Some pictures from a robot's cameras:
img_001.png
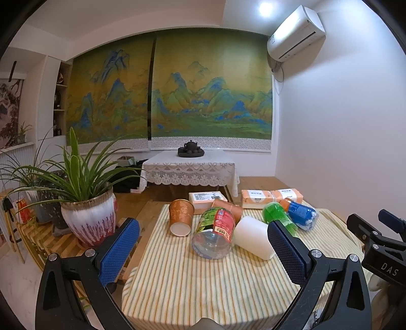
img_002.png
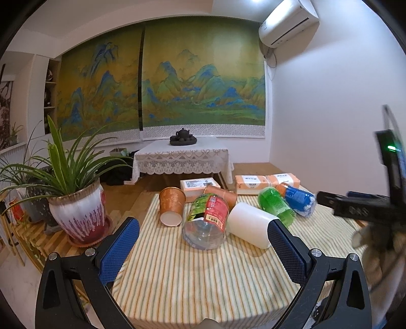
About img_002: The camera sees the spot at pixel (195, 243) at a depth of 0.29 m.
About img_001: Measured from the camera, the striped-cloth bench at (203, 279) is 0.25 m away.
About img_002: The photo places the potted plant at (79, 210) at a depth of 0.24 m.
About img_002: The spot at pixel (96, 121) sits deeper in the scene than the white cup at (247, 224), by 1.30 m.
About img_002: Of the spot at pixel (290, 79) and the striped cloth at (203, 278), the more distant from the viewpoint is the spot at pixel (290, 79).
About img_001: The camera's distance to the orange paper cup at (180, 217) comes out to 0.37 m.
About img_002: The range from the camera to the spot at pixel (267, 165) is 1.83 m.
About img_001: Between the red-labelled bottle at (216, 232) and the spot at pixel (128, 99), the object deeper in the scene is the spot at pixel (128, 99).
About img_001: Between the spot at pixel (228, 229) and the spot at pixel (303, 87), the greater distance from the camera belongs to the spot at pixel (303, 87).
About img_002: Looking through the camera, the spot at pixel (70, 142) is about 1.62 m away.
